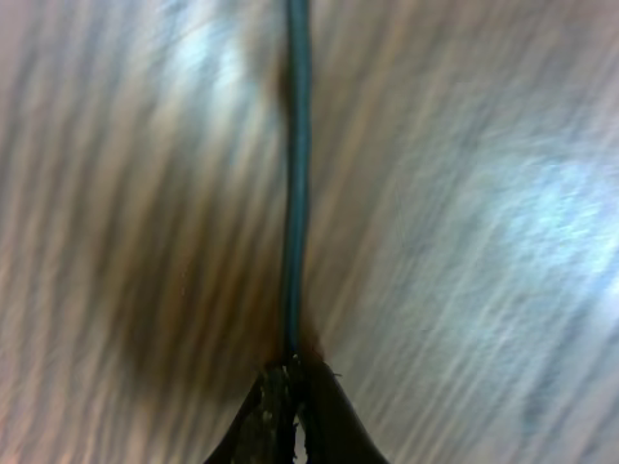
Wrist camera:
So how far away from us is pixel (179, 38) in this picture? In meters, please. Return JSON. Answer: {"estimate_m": 0.074}
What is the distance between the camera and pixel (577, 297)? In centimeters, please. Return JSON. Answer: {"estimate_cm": 9.0}
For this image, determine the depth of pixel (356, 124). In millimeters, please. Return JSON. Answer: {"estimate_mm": 79}
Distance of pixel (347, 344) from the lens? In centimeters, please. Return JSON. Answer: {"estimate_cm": 9.4}
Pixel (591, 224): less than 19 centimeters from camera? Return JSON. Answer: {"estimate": true}
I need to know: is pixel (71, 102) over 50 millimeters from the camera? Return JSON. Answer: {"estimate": true}
